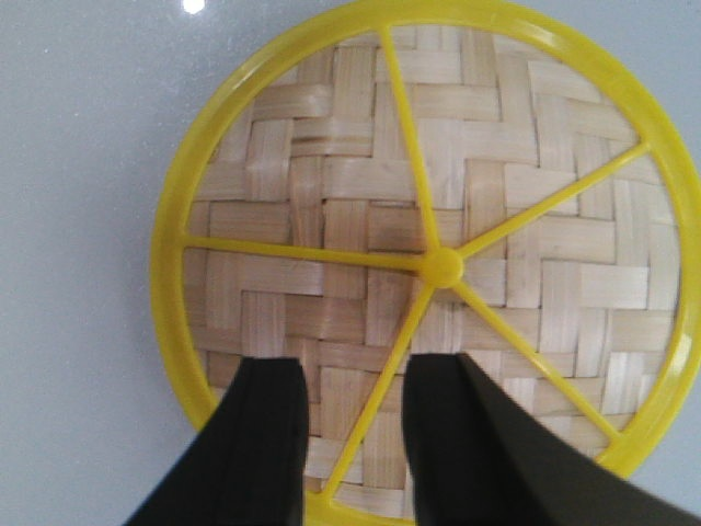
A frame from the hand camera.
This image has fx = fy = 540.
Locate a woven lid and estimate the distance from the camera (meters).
column 329, row 218, 0.197 m

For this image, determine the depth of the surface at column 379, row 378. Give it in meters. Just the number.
0.193

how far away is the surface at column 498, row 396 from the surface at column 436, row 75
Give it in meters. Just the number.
0.146

